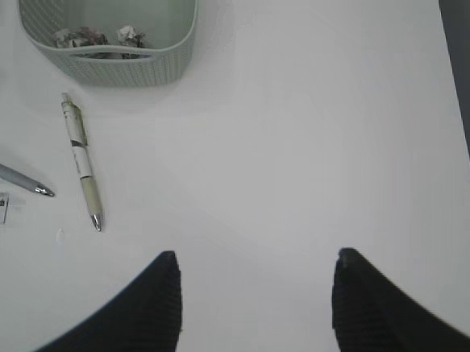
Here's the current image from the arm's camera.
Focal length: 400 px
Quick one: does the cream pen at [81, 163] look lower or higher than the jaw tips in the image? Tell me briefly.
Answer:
The cream pen at [81, 163] is higher in the image.
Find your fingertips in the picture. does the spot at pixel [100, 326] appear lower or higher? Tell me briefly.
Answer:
The spot at pixel [100, 326] is lower in the picture.
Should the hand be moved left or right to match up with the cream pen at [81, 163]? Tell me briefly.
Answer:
Looks like left.
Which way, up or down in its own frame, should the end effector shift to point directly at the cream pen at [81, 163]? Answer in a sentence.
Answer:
The gripper should go down.
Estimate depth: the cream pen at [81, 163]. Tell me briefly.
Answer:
Roughly 39.7 cm.
